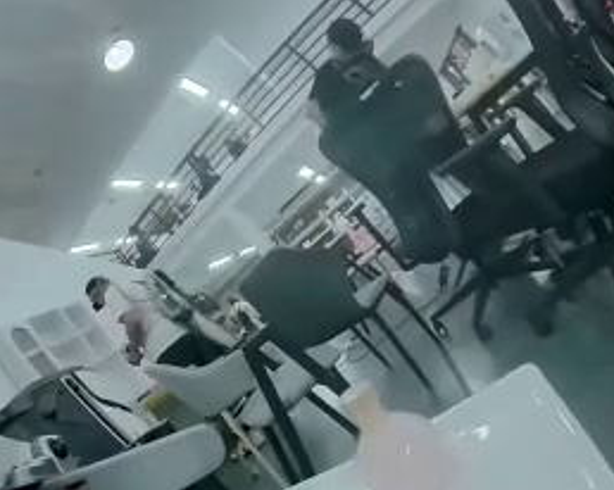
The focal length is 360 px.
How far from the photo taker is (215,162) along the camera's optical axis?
6.509 m

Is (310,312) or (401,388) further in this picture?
(401,388)

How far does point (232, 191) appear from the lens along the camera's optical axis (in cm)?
625.3

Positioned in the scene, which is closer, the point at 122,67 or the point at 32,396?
the point at 32,396

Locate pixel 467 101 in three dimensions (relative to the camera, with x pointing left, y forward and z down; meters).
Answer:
(-0.703, 1.605, -0.628)

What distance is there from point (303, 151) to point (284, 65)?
147.0cm

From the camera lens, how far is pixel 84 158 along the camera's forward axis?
5943 millimetres

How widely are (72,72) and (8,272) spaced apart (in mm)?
3773

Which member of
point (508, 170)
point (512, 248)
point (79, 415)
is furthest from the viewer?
point (512, 248)

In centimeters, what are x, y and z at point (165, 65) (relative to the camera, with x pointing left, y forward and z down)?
(229.8, 605.1, -332.9)

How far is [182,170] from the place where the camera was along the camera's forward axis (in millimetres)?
6612

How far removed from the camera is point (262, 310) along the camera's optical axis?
143.3 centimetres

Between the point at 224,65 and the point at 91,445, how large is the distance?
6.659 m

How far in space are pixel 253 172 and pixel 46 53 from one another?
371.7cm

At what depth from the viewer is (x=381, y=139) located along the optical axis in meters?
1.403

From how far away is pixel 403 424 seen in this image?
28.9cm

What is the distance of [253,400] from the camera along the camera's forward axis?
1004mm

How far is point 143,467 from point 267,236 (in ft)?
20.395

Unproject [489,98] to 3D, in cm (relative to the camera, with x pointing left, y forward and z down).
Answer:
(-77.8, 155.4, -62.7)

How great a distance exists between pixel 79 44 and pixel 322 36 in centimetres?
376.6

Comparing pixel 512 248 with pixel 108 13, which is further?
pixel 108 13

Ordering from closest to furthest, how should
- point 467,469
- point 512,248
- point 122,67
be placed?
point 467,469 < point 512,248 < point 122,67

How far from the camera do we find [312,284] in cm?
136.3
